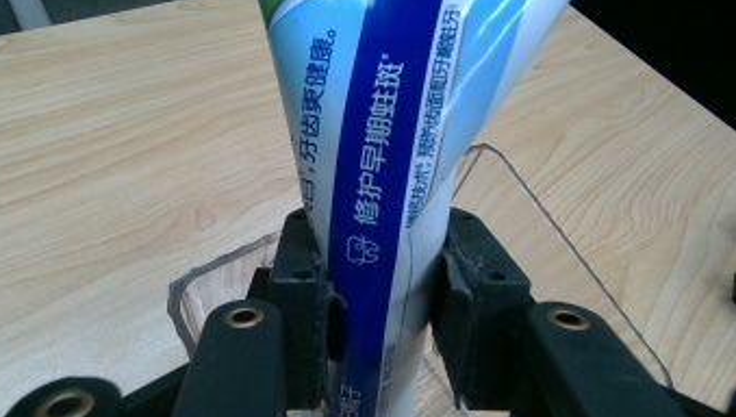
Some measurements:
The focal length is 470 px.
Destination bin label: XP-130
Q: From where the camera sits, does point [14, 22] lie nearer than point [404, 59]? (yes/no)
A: no
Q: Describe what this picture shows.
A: A black gripper holds a blue and white tube with Chinese writing above a clear plastic container on a light wood-grain table.
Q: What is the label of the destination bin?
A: XP-130
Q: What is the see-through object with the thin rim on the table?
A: A clear plastic container
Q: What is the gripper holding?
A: A toothpaste tube
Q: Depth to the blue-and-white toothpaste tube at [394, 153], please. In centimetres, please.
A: 7.6 centimetres
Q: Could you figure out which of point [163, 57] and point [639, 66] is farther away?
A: point [639, 66]
